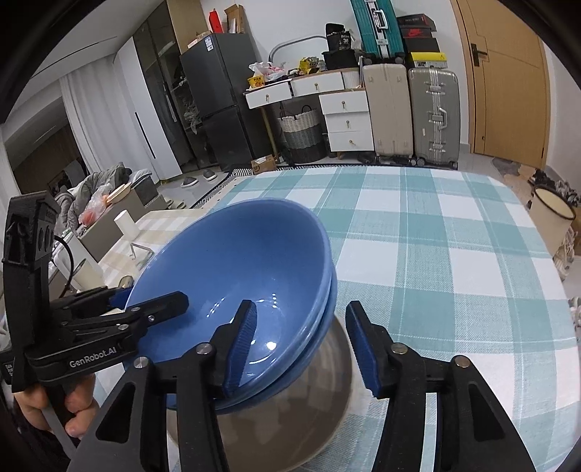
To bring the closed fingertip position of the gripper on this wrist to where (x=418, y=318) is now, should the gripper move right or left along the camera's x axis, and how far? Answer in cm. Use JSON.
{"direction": "right", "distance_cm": 14.1}

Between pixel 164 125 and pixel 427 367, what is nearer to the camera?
pixel 427 367

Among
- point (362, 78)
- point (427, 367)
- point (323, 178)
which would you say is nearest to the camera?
point (427, 367)

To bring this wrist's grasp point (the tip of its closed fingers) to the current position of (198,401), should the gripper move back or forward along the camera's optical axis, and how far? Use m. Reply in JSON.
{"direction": "back", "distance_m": 0.077}

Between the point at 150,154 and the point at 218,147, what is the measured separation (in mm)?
1738

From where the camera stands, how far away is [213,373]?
69mm

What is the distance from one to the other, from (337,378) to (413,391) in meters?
0.159

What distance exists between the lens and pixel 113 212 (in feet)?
3.302

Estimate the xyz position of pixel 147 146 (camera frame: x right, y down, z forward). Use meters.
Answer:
(-2.592, -1.771, 2.762)

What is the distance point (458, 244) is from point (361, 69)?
171.8 centimetres

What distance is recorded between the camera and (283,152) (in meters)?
2.240

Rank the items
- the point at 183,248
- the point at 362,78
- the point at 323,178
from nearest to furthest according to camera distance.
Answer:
the point at 183,248, the point at 323,178, the point at 362,78

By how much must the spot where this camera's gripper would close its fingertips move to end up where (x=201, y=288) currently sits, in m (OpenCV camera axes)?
(-0.105, 0.001, 0.083)

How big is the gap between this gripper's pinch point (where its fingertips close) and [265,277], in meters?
0.091

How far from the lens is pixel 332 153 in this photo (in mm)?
2065

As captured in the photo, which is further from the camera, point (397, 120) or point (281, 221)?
point (397, 120)

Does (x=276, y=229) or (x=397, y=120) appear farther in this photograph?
(x=397, y=120)

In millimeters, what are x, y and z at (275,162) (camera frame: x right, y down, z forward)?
(-287, -967, 2275)

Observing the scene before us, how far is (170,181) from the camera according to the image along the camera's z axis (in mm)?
3170

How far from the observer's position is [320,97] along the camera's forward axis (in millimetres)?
1549

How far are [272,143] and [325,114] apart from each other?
72.7cm

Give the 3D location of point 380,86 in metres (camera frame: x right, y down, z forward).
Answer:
(0.608, -1.263, 1.284)

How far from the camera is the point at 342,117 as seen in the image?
1.628 metres

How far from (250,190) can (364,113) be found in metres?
1.479

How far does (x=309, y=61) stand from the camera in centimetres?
140.0

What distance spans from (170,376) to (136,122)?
163.79 inches

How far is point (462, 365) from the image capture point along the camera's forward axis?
6.2 cm
